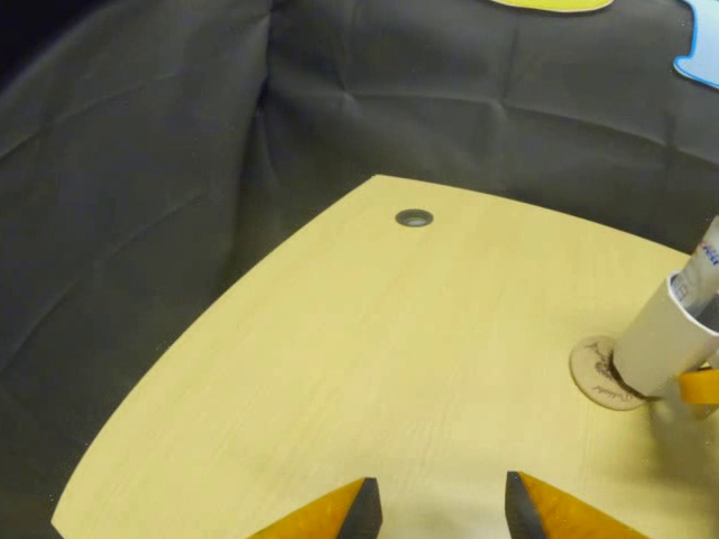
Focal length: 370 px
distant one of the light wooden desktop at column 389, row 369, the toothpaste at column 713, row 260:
the light wooden desktop
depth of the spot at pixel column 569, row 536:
0.07 m
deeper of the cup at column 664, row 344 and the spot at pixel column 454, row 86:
the spot at pixel column 454, row 86
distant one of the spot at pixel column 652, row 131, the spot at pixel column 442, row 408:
the spot at pixel column 652, row 131
